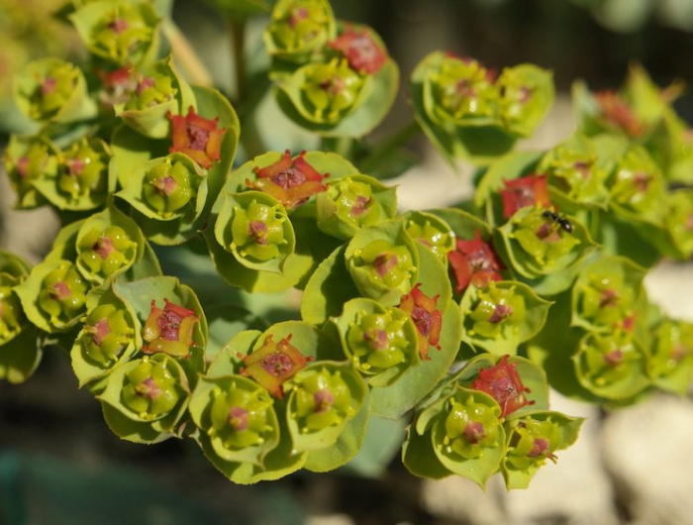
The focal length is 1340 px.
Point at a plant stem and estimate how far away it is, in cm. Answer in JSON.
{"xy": [243, 90], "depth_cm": 18.9}
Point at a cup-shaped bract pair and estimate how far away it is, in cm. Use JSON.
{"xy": [477, 104], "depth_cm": 16.5}
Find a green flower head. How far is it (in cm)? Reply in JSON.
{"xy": [461, 92], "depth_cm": 16.5}
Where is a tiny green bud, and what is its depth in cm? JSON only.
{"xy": [241, 416], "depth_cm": 13.9}
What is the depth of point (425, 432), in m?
0.150
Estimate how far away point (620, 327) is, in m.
0.160
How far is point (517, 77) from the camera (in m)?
0.170
